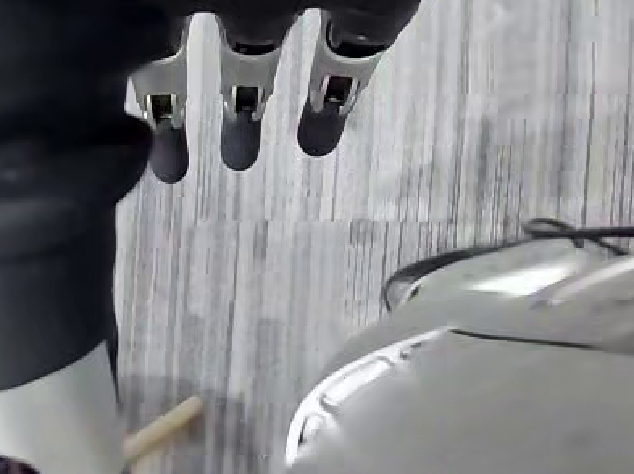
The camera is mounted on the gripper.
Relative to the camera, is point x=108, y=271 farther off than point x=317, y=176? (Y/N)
N
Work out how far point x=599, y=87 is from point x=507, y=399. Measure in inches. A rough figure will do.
~20 inches
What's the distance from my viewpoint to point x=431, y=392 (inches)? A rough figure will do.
~5 inches
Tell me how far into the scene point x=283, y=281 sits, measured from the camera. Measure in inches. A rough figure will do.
~23 inches
